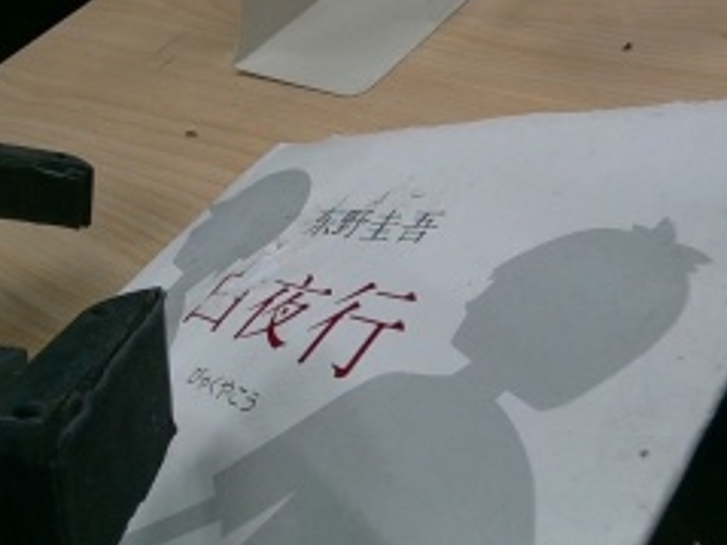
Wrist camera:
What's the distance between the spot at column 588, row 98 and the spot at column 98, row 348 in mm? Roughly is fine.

roughly 202 mm

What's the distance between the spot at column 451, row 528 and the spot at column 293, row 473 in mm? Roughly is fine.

roughly 24 mm

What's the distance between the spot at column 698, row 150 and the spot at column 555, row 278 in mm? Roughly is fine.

roughly 31 mm

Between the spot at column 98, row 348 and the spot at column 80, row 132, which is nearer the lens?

The spot at column 98, row 348 is the nearer one.

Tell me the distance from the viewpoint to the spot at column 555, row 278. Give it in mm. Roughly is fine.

Estimated at 92 mm.

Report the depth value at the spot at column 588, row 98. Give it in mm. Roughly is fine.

The depth is 233 mm.

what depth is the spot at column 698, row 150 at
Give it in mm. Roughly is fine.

99 mm from the camera.

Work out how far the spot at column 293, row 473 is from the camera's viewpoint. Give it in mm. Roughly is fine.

The spot at column 293, row 473 sits about 84 mm away.

